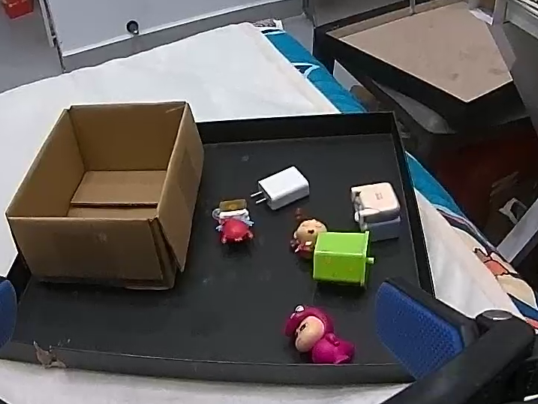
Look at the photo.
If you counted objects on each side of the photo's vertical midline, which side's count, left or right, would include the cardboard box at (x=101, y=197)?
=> left
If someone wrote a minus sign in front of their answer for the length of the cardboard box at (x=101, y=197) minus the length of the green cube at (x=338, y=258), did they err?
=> yes
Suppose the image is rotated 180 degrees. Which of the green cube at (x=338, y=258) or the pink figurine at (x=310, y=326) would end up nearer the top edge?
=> the pink figurine
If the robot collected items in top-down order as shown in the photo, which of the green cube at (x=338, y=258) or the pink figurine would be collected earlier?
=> the green cube
